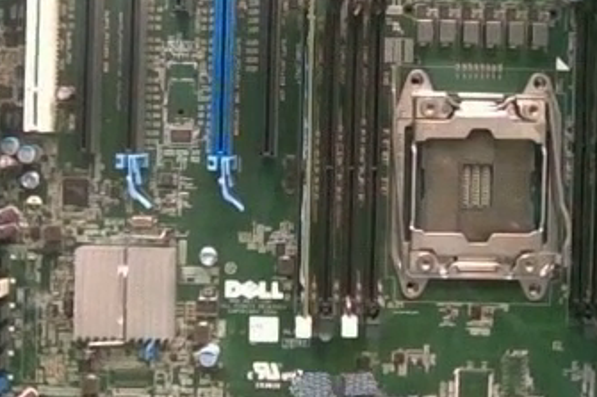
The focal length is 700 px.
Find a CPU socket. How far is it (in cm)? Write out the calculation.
Position in the image: (473, 161)
Opposite edges: (473, 280), (478, 95)
Size in pixels = sqrt((478 - 473)^2 + (280 - 95)^2) = 185 px
Actual size ≈ 8.4 cm
Distance = focal length * actual size / size in pixels = 700 * 8.4 / 185 = 31.8 cm
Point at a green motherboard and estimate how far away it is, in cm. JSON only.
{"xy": [243, 27], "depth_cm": 32.6}
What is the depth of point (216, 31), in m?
0.32
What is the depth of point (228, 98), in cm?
32.1
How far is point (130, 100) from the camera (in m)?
0.32
